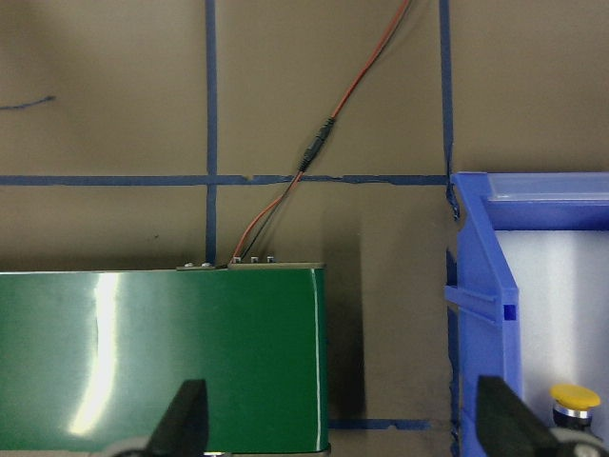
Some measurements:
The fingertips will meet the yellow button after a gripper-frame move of 0.216 m right, 0.110 m down and 0.205 m forward.
